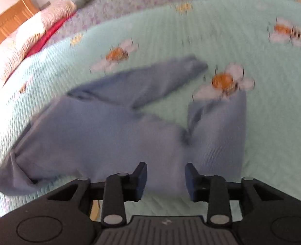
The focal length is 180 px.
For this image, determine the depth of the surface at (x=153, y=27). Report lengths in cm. I'd estimate 64.1cm.
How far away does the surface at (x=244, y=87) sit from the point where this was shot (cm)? Estimated at 34.3cm.
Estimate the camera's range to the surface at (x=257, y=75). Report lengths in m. Somewhere near 0.351m.
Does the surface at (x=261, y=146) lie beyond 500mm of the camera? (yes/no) no
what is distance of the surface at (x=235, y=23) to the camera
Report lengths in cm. The depth is 50.5cm.
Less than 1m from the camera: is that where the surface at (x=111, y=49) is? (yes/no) yes
